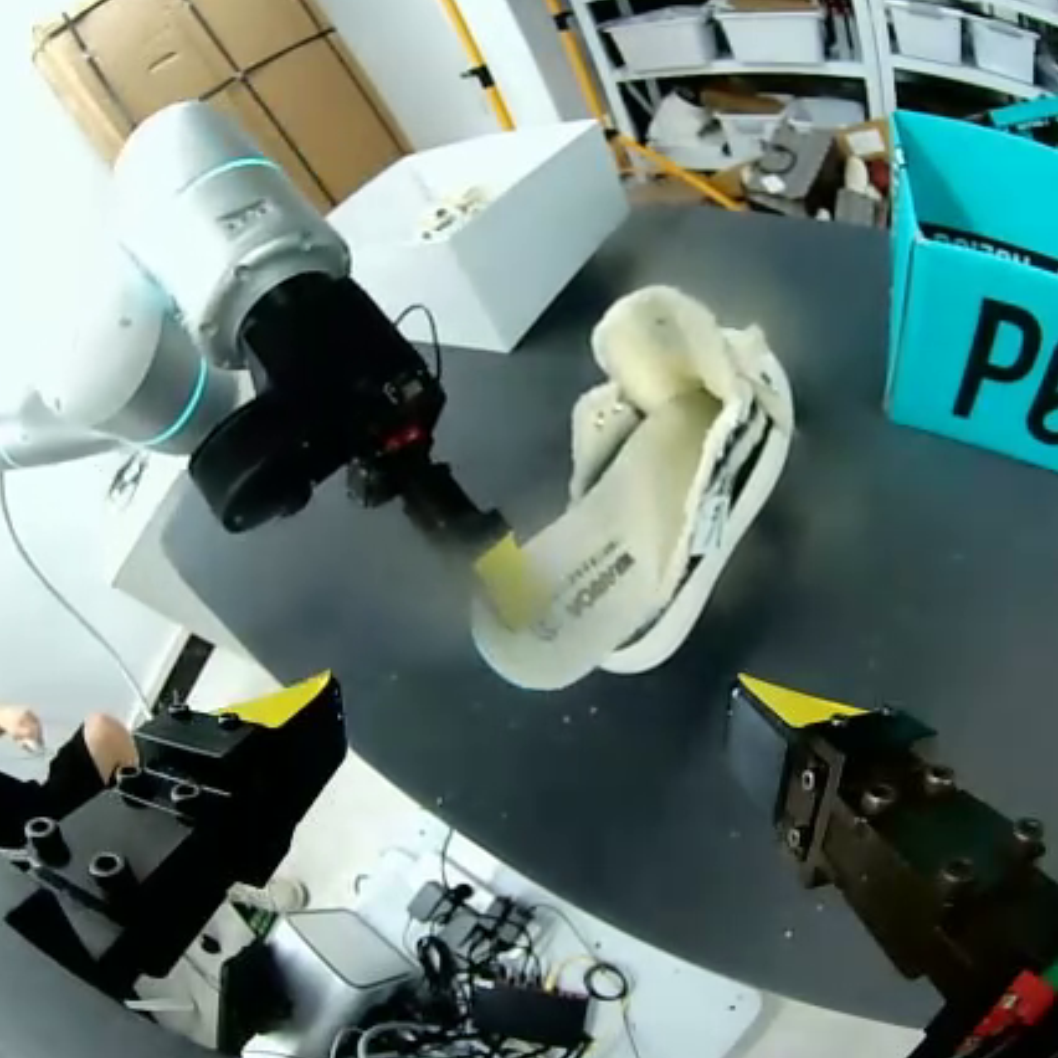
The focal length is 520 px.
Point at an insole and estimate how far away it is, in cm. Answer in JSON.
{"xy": [599, 560], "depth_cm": 25.0}
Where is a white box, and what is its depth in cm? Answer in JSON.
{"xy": [490, 271], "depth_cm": 46.2}
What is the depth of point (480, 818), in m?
0.278
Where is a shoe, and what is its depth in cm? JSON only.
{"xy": [639, 510], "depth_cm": 26.4}
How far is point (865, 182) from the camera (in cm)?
130.2
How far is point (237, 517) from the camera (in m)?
0.199
